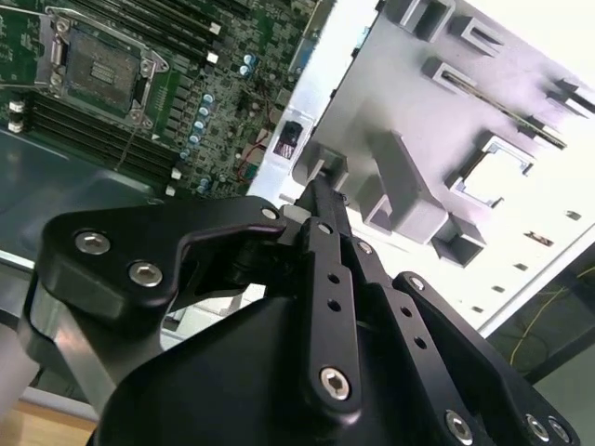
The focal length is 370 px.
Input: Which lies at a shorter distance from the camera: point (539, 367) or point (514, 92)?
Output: Point (514, 92).
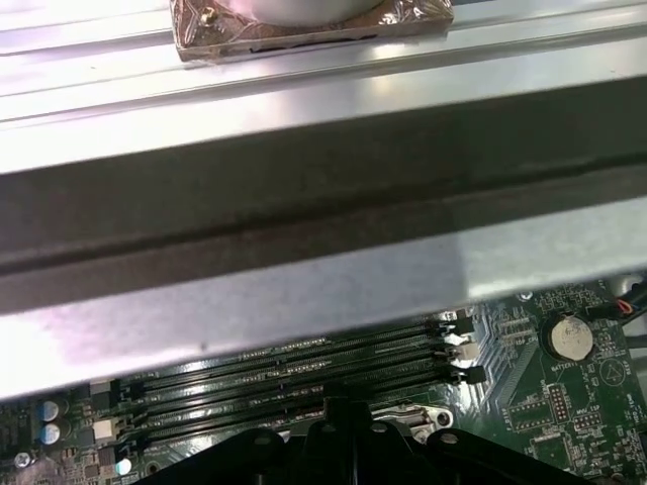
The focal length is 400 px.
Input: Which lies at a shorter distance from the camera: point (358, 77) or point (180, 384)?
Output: Point (180, 384).
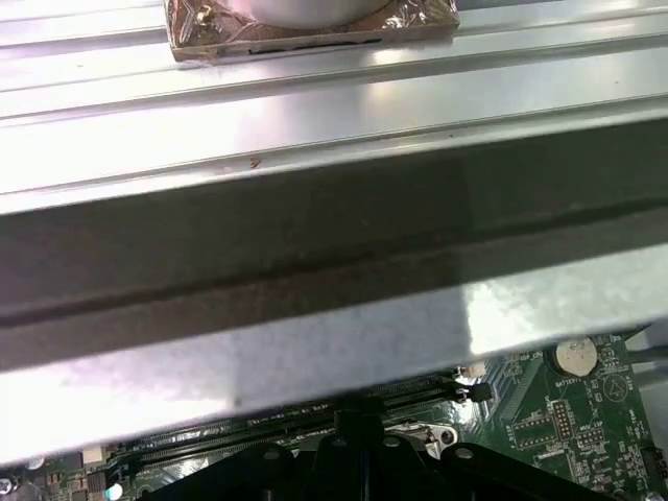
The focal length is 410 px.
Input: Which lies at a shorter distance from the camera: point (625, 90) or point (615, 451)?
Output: Point (615, 451).
